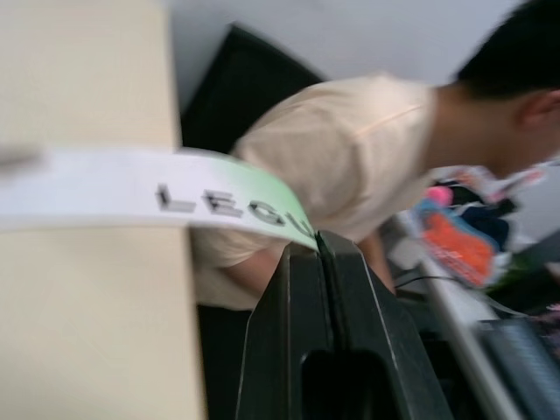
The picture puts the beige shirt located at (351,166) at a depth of 44 cm.
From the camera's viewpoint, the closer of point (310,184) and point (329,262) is point (329,262).
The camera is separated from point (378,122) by 44 cm.
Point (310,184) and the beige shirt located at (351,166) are 6 cm apart.
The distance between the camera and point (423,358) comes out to 6 cm.
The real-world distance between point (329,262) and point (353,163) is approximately 38 cm.
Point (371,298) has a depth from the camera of 7 cm.
